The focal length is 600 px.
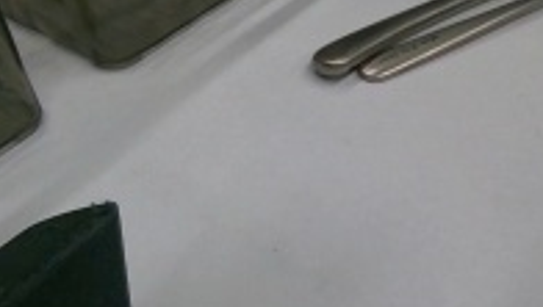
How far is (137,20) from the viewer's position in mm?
232

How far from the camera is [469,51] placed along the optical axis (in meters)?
0.240

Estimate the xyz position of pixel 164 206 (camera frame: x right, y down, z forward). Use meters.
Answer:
(-0.032, 0.016, 0.189)

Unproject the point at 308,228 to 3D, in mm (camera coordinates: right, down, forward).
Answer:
(12, 22, 180)

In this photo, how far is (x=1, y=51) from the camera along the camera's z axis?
19.4cm

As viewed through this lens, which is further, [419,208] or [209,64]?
[209,64]

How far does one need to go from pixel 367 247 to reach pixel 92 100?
0.374ft

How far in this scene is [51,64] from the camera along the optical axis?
242mm

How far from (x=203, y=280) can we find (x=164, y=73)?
0.096 m

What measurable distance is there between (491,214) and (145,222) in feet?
0.346

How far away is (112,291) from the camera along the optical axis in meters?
0.079

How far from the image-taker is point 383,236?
6.92 inches

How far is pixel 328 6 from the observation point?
10.44 inches

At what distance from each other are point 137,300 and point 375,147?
90mm

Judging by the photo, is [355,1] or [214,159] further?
[355,1]

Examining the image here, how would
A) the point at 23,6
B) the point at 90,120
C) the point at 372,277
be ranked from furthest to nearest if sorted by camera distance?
the point at 23,6 → the point at 90,120 → the point at 372,277

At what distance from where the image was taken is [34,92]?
8.33 inches

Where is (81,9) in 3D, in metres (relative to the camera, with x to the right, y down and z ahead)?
(-0.065, -0.050, 0.223)

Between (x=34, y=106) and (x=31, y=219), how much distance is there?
4.4cm

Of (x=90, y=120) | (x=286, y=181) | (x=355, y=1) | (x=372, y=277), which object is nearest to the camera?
(x=372, y=277)

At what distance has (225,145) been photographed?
207 mm

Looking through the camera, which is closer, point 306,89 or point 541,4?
point 306,89

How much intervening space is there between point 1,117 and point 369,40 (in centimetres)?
13.2
